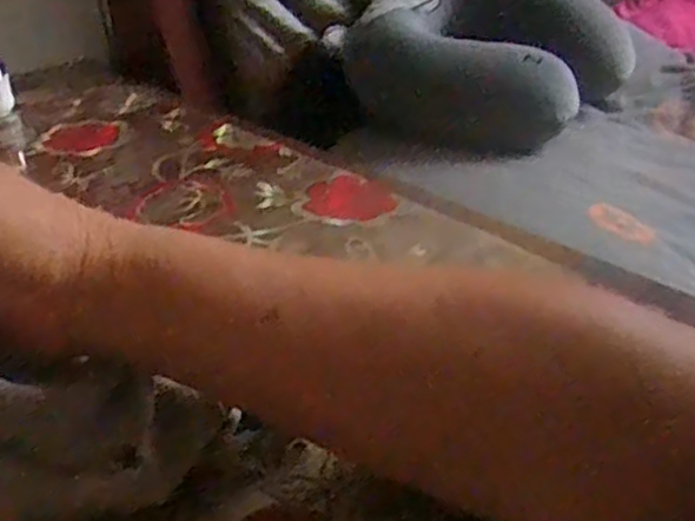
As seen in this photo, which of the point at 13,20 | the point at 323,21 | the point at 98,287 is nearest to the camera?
the point at 98,287

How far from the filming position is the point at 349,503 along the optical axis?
0.921 ft

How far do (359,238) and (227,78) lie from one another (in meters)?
0.392

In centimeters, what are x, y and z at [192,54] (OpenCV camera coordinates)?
(-15.7, -20.9, 76.2)

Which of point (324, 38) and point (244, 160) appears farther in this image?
point (324, 38)

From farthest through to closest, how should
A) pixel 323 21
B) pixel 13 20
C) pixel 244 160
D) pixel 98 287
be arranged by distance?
pixel 323 21, pixel 13 20, pixel 244 160, pixel 98 287

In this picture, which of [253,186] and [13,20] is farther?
[13,20]

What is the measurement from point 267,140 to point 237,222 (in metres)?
0.133

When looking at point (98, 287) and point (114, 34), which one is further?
point (114, 34)

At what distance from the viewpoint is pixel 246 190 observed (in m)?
0.519

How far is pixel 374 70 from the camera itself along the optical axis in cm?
77.4

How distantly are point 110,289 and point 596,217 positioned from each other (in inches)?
19.22

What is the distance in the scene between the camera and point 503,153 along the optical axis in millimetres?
713

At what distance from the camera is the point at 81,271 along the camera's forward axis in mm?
239

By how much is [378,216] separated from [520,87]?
0.291 meters

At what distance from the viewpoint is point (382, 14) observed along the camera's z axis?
2.581 ft

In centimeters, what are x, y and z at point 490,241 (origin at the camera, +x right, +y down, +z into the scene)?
(8.3, -1.2, 43.8)

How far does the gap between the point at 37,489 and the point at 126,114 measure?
18.42 inches

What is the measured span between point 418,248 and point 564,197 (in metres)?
0.269

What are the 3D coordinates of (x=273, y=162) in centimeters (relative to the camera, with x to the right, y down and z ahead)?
(-5.4, -7.3, 55.6)

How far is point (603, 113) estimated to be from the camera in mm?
857

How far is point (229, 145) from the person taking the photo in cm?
59.0

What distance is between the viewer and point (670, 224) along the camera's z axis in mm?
686
